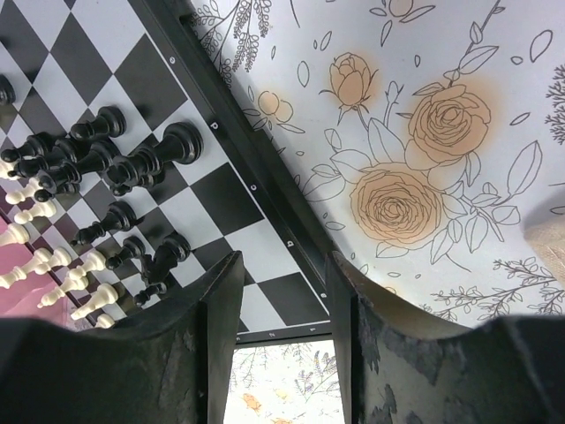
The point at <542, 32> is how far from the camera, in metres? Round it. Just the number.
0.10
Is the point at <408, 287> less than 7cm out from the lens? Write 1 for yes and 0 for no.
0
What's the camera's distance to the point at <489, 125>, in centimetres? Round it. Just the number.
12
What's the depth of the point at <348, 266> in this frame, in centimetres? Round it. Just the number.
12
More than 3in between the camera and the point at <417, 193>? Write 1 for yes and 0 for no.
1
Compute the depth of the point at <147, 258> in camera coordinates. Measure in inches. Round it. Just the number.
7
